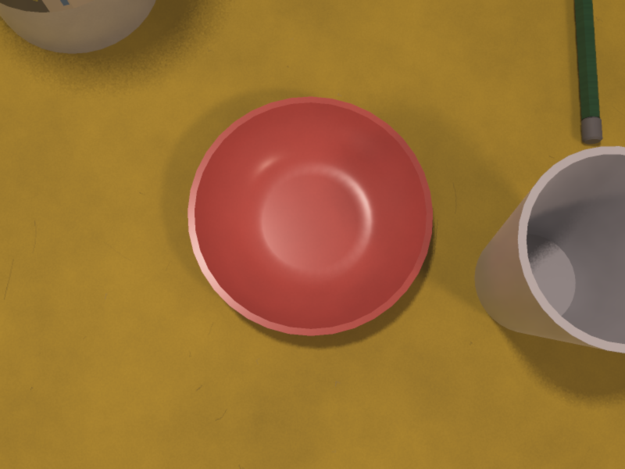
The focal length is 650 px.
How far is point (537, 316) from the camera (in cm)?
23.6
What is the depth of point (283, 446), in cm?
29.9
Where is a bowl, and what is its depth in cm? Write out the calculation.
Pixel: (310, 216)
Edges: (188, 216), (432, 216)
Size in pixels = 432 - 188 = 244 px
Actual size ~ 11.1 cm
Distance = focal length * actual size / size in pixels = 650 * 11.1 / 244 = 29.6 cm
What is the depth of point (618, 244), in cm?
27.9
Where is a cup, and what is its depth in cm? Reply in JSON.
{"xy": [563, 255], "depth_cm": 31.7}
